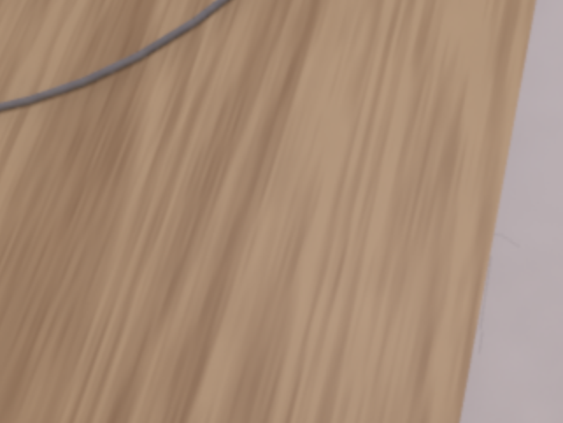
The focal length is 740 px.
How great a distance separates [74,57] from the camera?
323 mm

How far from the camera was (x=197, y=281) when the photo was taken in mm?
278

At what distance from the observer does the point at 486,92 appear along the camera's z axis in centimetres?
29.1

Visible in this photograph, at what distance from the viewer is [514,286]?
26.4cm

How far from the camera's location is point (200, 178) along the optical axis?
0.293 m

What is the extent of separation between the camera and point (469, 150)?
0.284 meters

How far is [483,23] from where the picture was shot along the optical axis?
0.303m

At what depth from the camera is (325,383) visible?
10.18 inches
